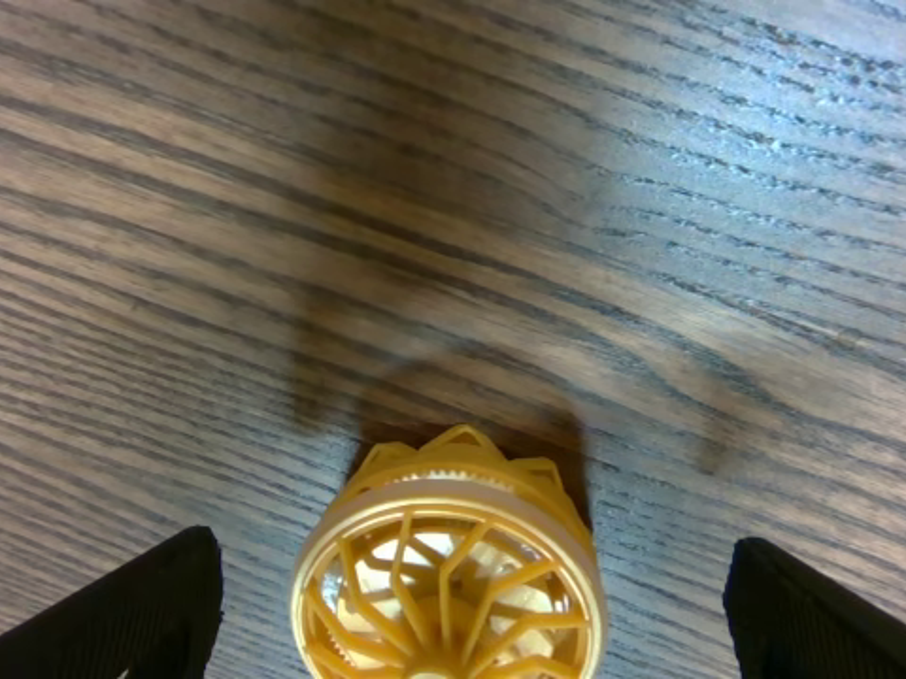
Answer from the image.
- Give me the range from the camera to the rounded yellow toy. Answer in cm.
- around 9.2 centimeters
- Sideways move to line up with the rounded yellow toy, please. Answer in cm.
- left by 0.3 centimeters
